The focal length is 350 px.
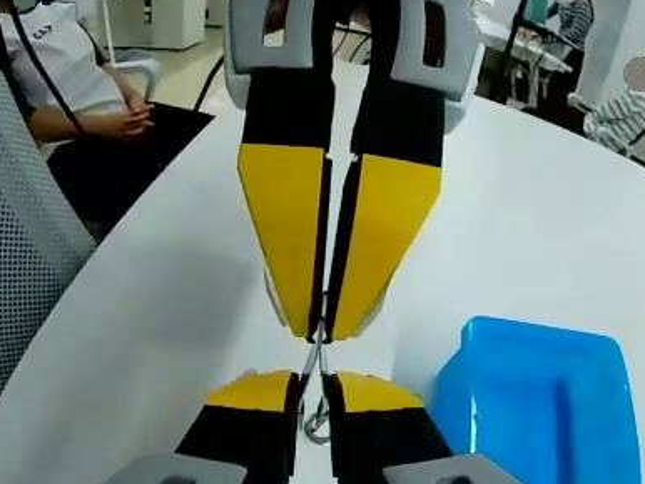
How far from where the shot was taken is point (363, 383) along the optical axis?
0.340 ft

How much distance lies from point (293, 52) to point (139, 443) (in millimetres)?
186

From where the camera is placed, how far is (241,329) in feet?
0.665

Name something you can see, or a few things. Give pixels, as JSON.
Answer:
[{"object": "small metal ring", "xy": [313, 428]}]

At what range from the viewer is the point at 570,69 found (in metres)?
1.535

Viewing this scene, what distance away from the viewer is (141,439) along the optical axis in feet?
0.472

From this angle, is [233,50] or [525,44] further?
[525,44]

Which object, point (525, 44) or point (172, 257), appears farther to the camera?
point (525, 44)

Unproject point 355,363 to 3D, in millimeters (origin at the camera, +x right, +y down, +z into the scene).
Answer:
(19, 71, 198)

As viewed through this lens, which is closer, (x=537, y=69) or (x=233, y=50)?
(x=233, y=50)

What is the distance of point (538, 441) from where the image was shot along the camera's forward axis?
0.540ft

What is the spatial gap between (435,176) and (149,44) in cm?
377.1

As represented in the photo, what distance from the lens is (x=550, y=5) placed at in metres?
1.153

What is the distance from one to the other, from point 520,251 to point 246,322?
24.6 centimetres

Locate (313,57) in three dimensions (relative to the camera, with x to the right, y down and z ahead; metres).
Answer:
(-0.002, -0.048, 0.083)

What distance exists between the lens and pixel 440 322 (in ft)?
0.743

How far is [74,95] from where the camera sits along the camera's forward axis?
60.4 centimetres

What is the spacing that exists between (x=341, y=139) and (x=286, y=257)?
321mm
